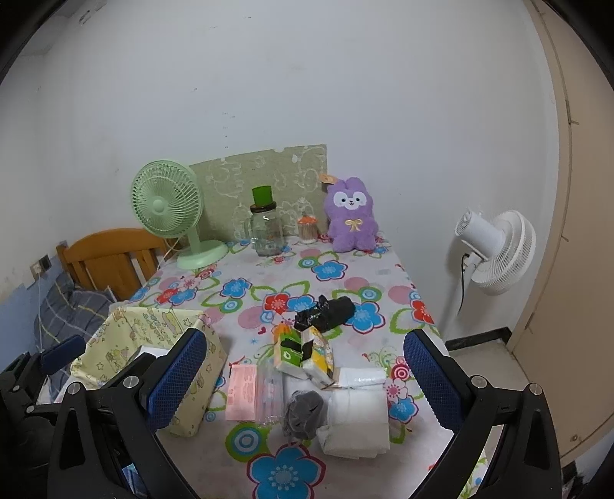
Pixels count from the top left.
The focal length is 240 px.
<question>In the camera's image, would moving the purple plush seen at (348, 203) straight to the right head it toward the white fan seen at (502, 245)?</question>
<answer>yes</answer>
<question>Reading the image from left to right, which do you come to first, the white fan seen at (502, 245) or the purple plush seen at (348, 203)?</question>
<answer>the purple plush</answer>
<question>To drop the pale yellow cartoon-print fabric basket seen at (129, 328) out of the shot soonest, which way should the camera pan, right or left?</question>
<answer>right</answer>
